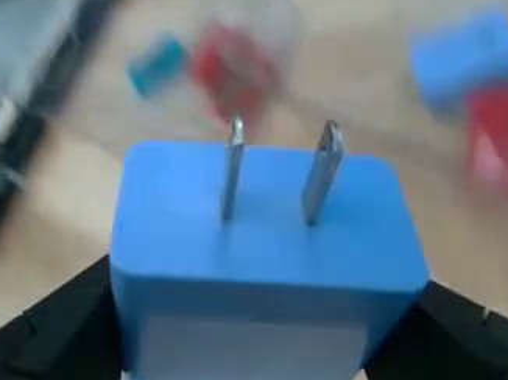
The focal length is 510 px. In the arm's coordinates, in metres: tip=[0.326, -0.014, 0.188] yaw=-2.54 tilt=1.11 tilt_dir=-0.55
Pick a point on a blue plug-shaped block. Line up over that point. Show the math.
Blue plug-shaped block: at (270, 274)
Where the gripper would land: (246, 270)
Offset right in the picture ≈ 0.021 m
Offset up in the picture ≈ -0.016 m
Picture right, in the arm's axes = (cos(yaw), sin(yaw)) = (cos(-2.54), sin(-2.54)) = (-0.824, -0.566)
Picture up, in the arm's axes = (-sin(yaw), cos(yaw)) = (0.566, -0.824)
Move = offset right × picture right + offset up × picture up = 0.021 × (-0.824, -0.566) + (-0.016) × (0.566, -0.824) = (-0.026, 0.001) m
Target = tip + move = (0.326, -0.014) + (-0.026, 0.001) = (0.300, -0.013) m
Distance to move = √((-0.026)² + 0.001²) = 0.026 m
Already lined up (within 0.02 m)? 0.026 ≥ 0.02, so no
